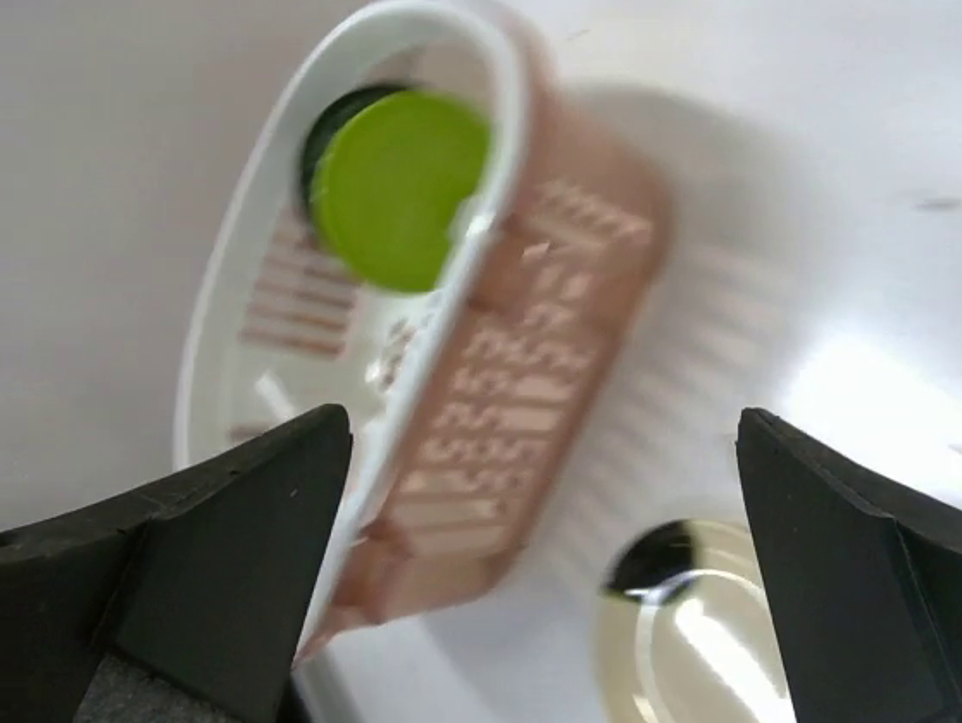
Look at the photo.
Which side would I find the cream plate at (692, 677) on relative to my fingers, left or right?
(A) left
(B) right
B
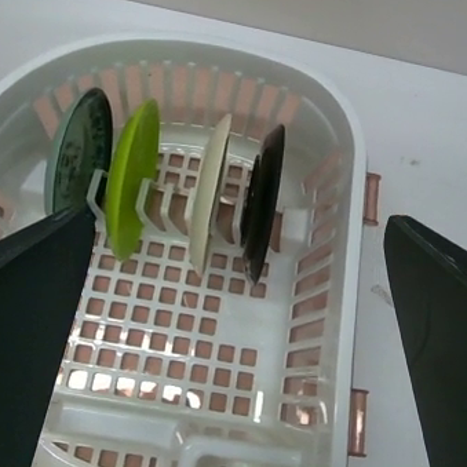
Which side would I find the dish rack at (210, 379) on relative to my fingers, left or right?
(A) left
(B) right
A
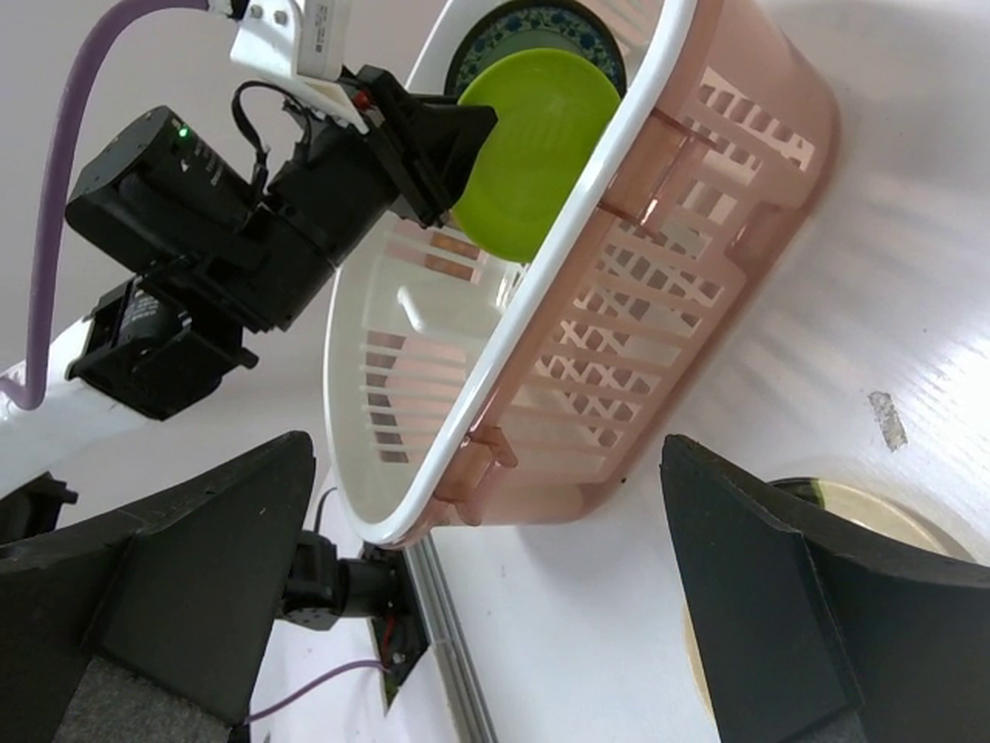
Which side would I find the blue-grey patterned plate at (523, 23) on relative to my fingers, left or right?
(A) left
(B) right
B
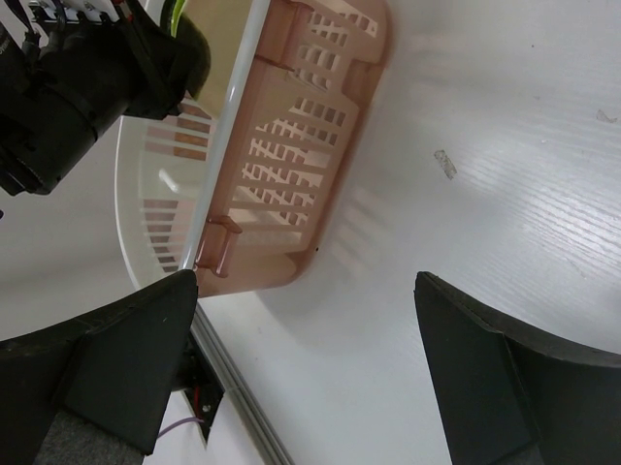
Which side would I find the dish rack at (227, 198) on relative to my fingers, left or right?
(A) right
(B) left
B
